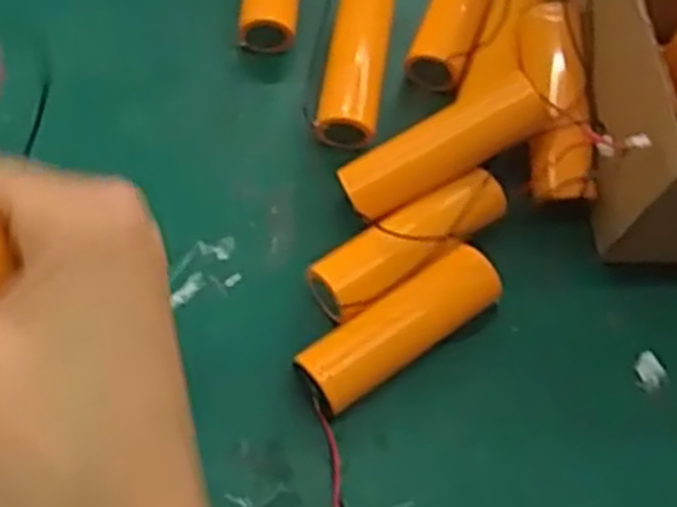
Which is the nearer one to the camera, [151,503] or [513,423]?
[151,503]

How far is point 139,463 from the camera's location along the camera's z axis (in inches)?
7.58

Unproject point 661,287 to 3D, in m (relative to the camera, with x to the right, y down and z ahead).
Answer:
(0.112, 0.011, 0.333)

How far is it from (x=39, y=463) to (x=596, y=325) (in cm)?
20.5

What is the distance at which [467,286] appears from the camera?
1.009ft

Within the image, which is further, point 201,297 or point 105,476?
point 201,297

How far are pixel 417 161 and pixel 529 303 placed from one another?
2.45 inches

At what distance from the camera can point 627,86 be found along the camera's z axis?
0.294 meters

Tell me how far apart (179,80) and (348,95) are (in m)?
0.069

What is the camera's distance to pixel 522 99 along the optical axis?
12.21 inches

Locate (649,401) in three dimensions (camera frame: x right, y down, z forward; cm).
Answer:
(10.2, 4.8, 31.8)

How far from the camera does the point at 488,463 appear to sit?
304mm

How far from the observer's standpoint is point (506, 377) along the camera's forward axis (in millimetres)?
315

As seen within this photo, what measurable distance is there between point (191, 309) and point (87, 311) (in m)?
0.124

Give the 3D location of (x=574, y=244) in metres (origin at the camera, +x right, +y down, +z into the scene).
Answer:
(0.082, -0.004, 0.332)

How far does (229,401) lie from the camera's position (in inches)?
11.86

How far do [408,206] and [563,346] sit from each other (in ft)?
0.231

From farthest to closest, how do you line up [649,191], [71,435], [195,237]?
[195,237] > [649,191] > [71,435]

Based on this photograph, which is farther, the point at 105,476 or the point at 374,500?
the point at 374,500

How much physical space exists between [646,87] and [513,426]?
0.116 m

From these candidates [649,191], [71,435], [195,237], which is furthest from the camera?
[195,237]

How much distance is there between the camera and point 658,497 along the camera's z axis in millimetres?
304

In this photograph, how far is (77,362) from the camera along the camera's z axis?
0.188 metres
